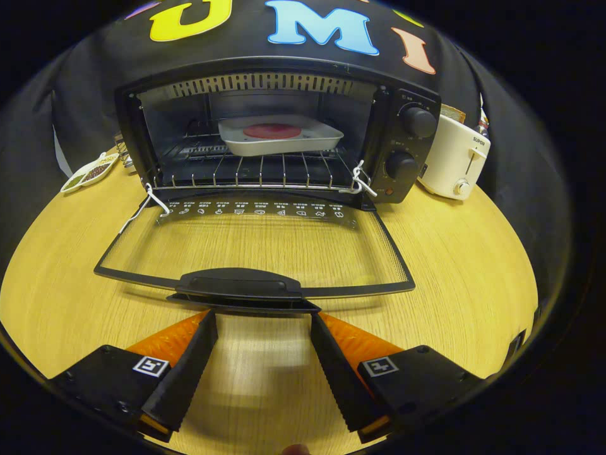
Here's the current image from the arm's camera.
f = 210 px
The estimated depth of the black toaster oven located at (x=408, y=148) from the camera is 18.4 cm.
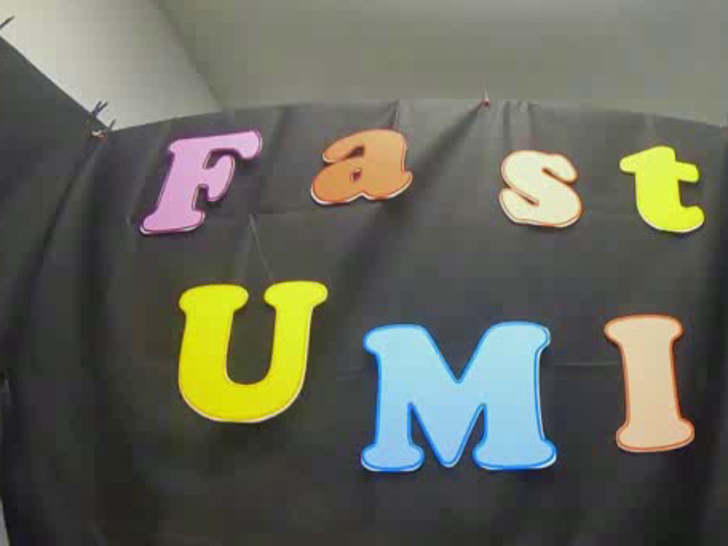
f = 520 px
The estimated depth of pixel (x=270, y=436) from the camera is 92.6 cm.
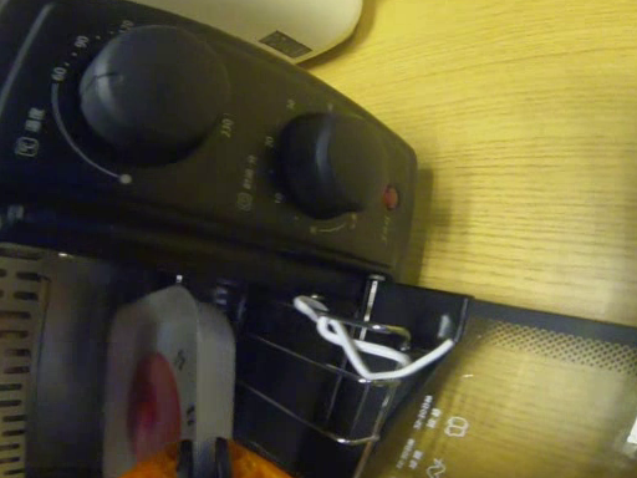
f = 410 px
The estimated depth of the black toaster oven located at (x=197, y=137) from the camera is 8.6 cm.
